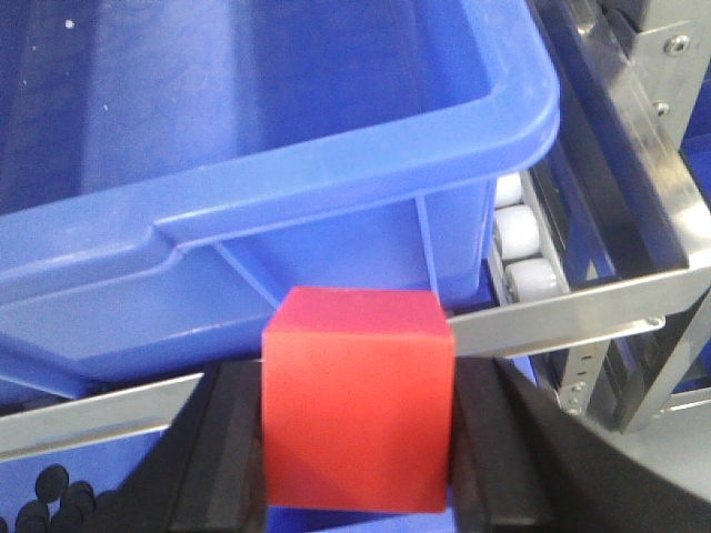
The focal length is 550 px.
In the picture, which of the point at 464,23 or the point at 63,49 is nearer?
the point at 464,23

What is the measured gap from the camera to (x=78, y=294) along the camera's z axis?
200 mm

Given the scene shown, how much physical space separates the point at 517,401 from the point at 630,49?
30.4 centimetres

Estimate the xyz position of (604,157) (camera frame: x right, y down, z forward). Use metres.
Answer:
(0.149, -0.056, 0.335)

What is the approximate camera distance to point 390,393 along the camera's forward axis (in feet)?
0.312

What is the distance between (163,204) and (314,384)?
0.084 metres

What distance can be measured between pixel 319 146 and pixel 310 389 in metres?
0.079

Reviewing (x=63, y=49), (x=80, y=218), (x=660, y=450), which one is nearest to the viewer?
(x=80, y=218)

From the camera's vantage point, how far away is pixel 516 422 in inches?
3.59

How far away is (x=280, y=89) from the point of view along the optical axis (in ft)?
1.296

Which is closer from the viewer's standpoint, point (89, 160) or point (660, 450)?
point (89, 160)

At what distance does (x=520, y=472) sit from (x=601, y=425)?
115.2 cm

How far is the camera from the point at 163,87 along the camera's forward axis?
16.47 inches

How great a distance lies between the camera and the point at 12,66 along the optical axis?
45.0 cm

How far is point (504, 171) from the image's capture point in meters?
0.155

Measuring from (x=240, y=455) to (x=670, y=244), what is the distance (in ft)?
0.888

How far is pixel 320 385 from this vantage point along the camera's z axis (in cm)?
9.5

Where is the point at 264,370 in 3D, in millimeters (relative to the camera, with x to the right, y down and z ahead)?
(-16, 21, 95)

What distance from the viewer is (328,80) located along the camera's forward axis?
390mm

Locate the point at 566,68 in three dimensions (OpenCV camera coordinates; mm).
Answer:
(136, -119, 364)

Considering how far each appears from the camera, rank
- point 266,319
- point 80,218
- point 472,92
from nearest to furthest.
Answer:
point 80,218 < point 472,92 < point 266,319

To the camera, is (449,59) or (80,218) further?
(449,59)

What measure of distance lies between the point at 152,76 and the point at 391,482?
1.336ft
